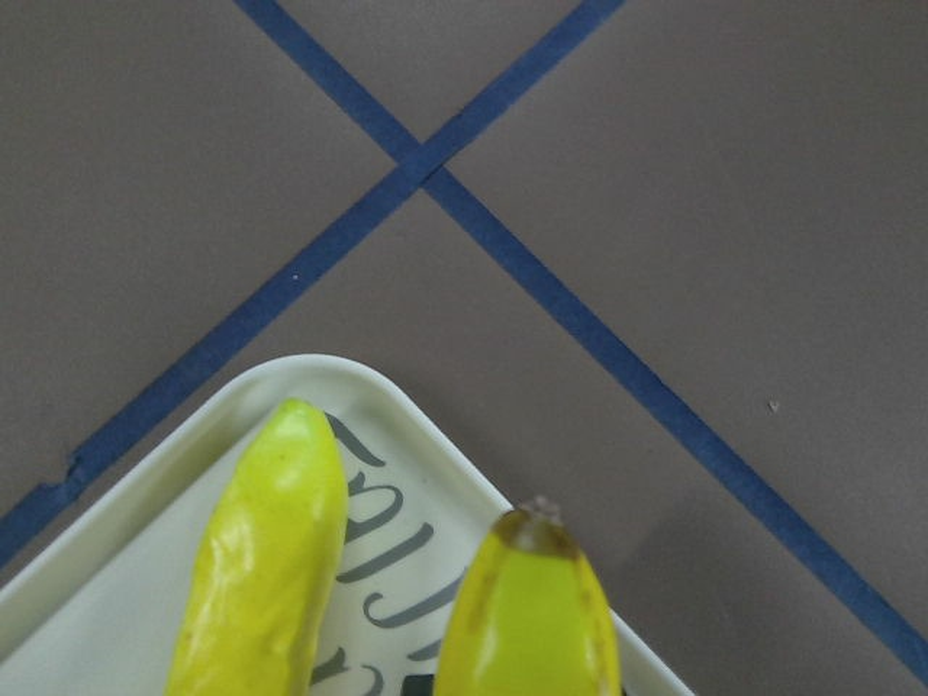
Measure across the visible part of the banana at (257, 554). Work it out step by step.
Actual span ≈ 3.3 cm
Edges: (201, 540), (335, 573)
Span in pixels = √((335 - 201)² + (573 - 540)²) = 138 px
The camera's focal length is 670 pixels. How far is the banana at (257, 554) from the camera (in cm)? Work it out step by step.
Distance = focal length · actual span / span in pixels = 670 · 3.3 / 138 = 16.0 cm
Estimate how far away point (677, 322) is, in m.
0.207
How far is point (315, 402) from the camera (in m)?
0.190
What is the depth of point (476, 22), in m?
0.222
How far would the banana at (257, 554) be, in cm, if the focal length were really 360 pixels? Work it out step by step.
Distance = focal length · actual span / span in pixels = 360 · 3.3 / 138 = 8.6 cm
